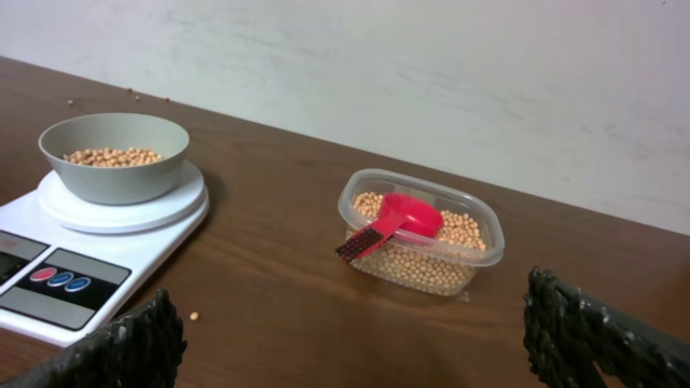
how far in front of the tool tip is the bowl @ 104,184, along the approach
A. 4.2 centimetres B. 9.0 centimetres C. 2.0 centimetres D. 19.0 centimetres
D.
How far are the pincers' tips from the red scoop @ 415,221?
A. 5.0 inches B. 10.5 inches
B.
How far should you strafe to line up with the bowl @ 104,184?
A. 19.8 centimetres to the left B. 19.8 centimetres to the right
A.
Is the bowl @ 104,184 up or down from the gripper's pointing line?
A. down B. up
A.
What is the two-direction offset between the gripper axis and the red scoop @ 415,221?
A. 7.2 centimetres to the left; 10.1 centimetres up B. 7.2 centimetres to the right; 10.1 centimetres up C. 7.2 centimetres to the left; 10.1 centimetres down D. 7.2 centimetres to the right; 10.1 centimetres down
D.
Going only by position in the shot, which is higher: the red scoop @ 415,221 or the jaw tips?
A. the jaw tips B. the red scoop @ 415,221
B.
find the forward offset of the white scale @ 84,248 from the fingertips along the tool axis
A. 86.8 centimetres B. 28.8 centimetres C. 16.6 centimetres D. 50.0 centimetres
C.
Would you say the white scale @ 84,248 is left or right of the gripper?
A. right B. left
B.
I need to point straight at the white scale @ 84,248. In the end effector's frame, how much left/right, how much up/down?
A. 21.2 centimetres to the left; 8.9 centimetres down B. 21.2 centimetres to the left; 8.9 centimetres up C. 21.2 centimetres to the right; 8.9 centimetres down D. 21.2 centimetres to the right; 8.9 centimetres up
A.
